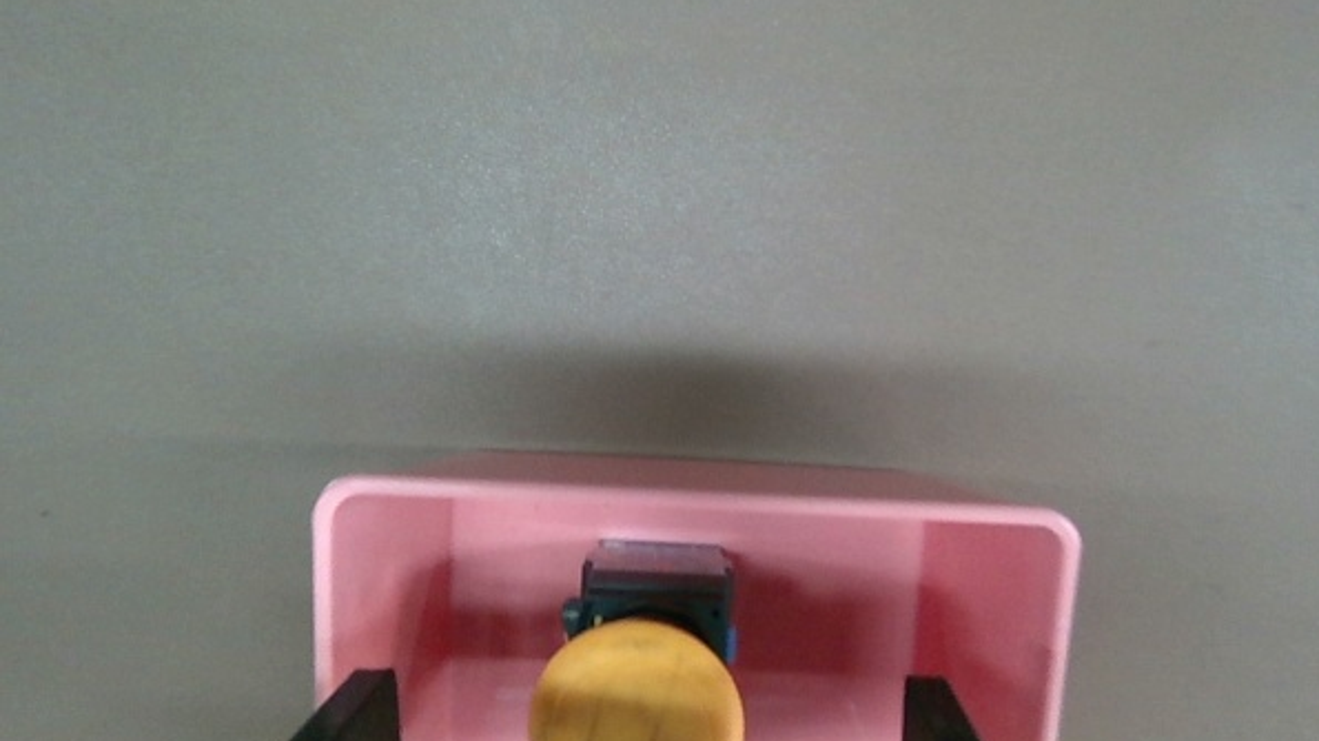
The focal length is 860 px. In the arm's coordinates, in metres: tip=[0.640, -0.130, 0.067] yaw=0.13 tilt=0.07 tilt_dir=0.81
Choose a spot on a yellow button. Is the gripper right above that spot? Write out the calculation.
Yellow button: at (637, 708)
Going straight down, the gripper lands at: (658, 697)
Offset right in the image ~ -0.003 m
Offset up in the image ~ 0.005 m
Image right, in the arm's axes = (cos(yaw), sin(yaw)) = (cos(0.13), sin(0.13)) = (0.992, 0.130)
Image up, in the arm's axes = (-sin(yaw), cos(yaw)) = (-0.130, 0.992)
Move = offset right * image right + offset up * image up = -0.003 * (0.992, 0.130) + 0.005 * (-0.130, 0.992) = (-0.004, 0.005) m
Target = tip + move = (0.640, -0.130) + (-0.004, 0.005) = (0.636, -0.125) m
Distance to move = sqrt((-0.004)**2 + 0.005**2) = 0.006 m
Lined up (within 0.02 m)? 0.006 < 0.02, so yes
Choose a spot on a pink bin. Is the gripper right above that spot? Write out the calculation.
Pink bin: at (878, 575)
Going straight down, the gripper lands at: (658, 697)
Offset right in the image ~ 0.060 m
Offset up in the image ~ 0.003 m
Image right, in the arm's axes = (cos(yaw), sin(yaw)) = (cos(0.13), sin(0.13)) = (0.992, 0.130)
Image up, in the arm's axes = (-sin(yaw), cos(yaw)) = (-0.130, 0.992)
Move = offset right * image right + offset up * image up = 0.060 * (0.992, 0.130) + 0.003 * (-0.130, 0.992) = (0.059, 0.011) m
Target = tip + move = (0.640, -0.130) + (0.059, 0.011) = (0.699, -0.119) m
Distance to move = sqrt(0.059**2 + 0.011**2) = 0.060 m
Lined up (within 0.02 m)? 0.060 >= 0.02, so no
